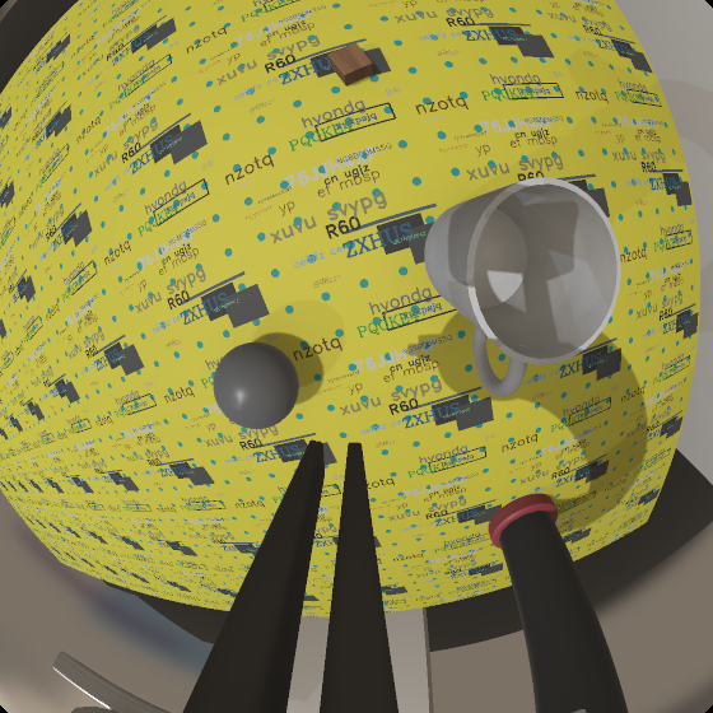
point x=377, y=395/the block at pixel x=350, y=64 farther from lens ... Point x=377, y=395.
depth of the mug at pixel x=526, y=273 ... 8 inches.
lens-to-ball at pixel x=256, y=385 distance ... 8 inches.
